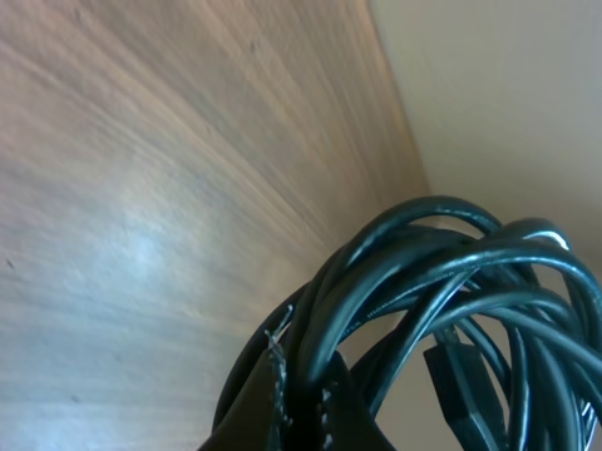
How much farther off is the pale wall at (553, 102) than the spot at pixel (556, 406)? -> The pale wall at (553, 102) sits 33.2 centimetres further back.
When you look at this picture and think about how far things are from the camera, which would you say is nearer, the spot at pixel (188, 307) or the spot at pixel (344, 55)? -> the spot at pixel (188, 307)
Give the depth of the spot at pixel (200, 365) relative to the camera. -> The spot at pixel (200, 365) sits about 40.4 centimetres away.
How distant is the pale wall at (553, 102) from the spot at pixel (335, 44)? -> Looks like 25.5 centimetres.
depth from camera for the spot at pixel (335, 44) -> That's 42.2 centimetres.
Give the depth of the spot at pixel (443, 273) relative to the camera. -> It's roughly 10.5 centimetres from the lens.
